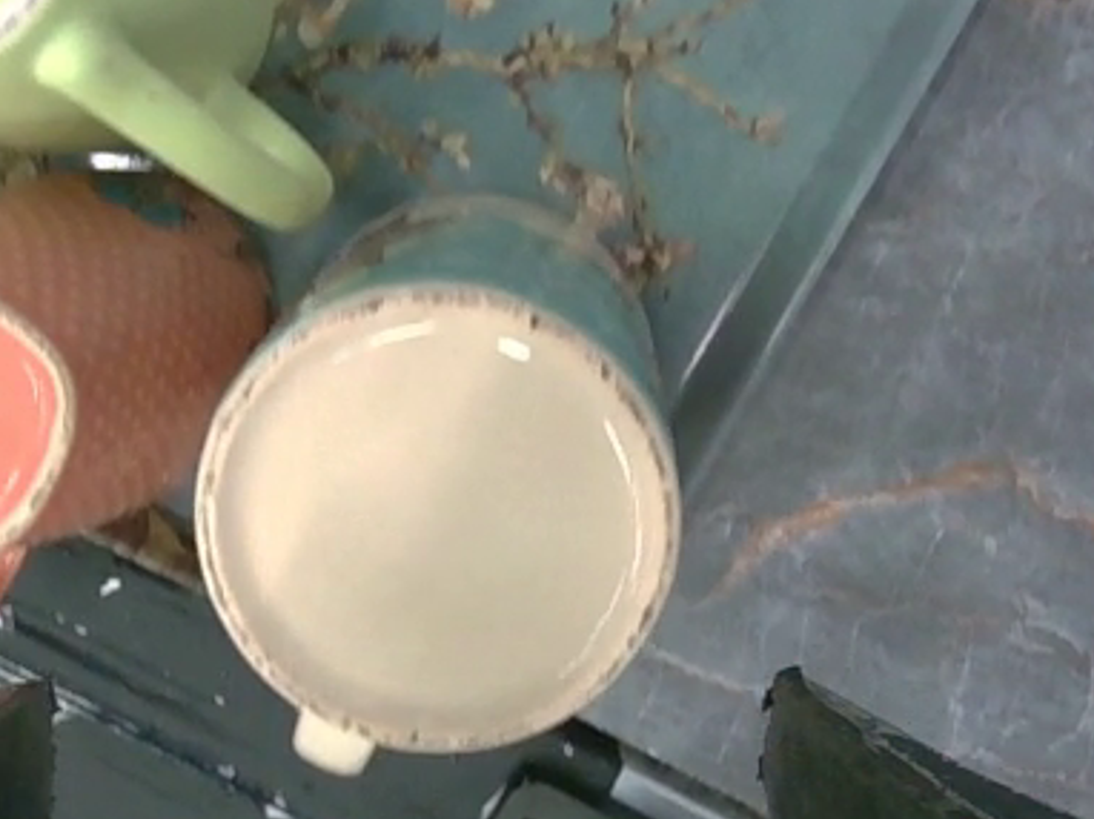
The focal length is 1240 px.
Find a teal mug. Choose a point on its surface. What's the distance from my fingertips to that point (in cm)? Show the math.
Where the fingertips would meet: at (407, 708), depth: about 15.0 cm
Teal mug: at (439, 514), depth: about 18.8 cm
Forward = object depth - fingertip depth = 18.8 - 15.0 = 3.8 cm
Right of the fingertips: about 0.4 cm
Down from the fingertips: about -2.5 cm
Total distance = sqrt(forward^2 + right^2 + down^2) = sqrt(3.8^2 + 0.4^2 + (-2.5)^2) = 4.6 cm
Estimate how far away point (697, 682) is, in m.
0.344
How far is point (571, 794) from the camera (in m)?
0.353
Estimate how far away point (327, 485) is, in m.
0.188
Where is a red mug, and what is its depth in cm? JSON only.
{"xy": [15, 393], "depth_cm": 22.3}
